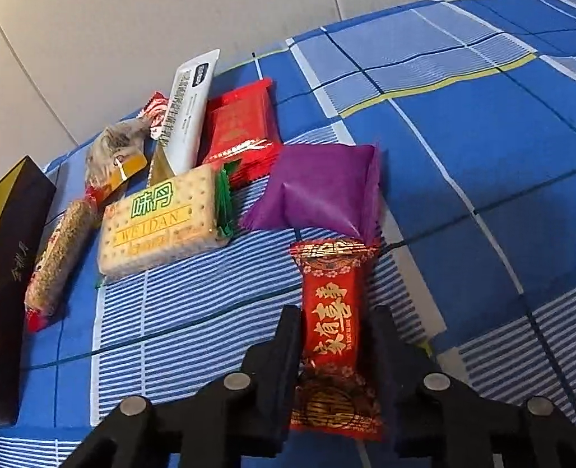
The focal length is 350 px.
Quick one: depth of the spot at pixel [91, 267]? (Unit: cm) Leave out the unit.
21.3

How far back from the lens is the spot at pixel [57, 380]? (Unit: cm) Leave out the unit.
16.5

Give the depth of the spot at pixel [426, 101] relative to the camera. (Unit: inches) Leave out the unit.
7.6

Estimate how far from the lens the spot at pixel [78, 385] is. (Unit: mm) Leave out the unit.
157

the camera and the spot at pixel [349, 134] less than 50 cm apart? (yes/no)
Yes.

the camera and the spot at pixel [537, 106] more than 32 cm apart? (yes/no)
No.

